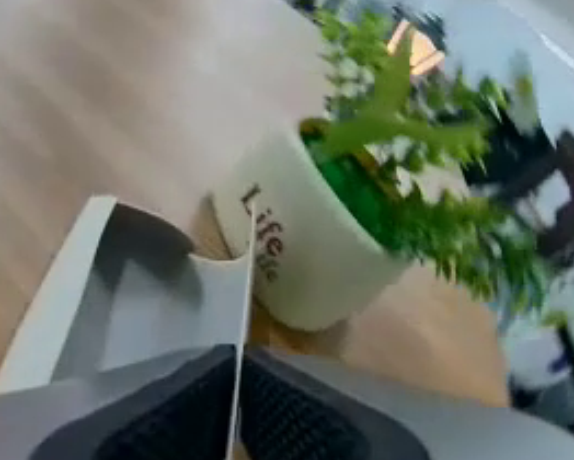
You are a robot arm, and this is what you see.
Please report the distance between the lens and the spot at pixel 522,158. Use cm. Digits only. 108.1
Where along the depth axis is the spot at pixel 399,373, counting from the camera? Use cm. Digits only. 28.6
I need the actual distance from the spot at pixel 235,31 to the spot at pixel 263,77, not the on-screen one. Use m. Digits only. 0.128
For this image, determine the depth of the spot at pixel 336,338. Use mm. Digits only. 263
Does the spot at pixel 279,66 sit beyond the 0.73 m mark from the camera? no
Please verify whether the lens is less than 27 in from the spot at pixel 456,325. yes
